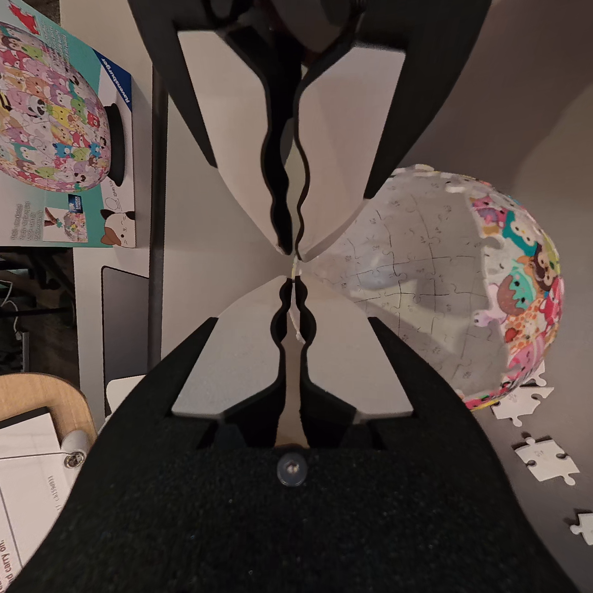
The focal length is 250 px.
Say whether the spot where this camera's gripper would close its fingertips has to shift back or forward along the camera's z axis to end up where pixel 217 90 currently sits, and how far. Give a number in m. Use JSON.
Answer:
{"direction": "back", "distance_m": 0.064}

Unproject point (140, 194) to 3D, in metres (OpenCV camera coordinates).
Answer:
(-0.188, -0.123, 0.299)

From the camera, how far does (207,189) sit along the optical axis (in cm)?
26.3

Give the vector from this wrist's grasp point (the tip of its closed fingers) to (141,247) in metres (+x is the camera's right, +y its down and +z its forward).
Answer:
(-0.193, -0.052, 0.169)

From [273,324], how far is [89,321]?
0.421 m

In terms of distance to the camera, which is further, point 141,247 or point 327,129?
point 141,247

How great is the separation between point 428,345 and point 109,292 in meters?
0.404

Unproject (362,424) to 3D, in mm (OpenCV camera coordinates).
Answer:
(16, 31, 61)

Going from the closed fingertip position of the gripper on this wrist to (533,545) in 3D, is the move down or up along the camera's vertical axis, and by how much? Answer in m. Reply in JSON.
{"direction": "down", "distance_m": 0.053}

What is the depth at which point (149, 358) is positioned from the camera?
1.117 ft

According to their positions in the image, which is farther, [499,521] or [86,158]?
[86,158]

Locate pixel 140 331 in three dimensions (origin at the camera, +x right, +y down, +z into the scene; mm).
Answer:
(-213, 48, 339)

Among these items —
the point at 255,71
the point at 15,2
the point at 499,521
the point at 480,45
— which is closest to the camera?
the point at 499,521

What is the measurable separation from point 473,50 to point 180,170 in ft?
0.879

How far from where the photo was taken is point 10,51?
0.194 meters

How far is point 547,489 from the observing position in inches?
7.48

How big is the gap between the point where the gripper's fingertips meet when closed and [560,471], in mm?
243

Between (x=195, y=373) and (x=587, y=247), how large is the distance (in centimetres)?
24.1

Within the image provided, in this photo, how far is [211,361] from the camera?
0.077 m

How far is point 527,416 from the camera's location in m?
0.187

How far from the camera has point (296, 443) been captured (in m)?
0.272

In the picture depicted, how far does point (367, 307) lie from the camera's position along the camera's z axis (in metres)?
0.152

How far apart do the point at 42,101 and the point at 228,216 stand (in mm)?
178

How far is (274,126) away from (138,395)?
0.307 feet

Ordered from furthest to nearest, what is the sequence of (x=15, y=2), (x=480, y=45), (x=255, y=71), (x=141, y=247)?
(x=141, y=247) > (x=15, y=2) > (x=480, y=45) > (x=255, y=71)

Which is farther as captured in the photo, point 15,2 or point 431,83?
point 15,2

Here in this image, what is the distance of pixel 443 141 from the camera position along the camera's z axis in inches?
7.10
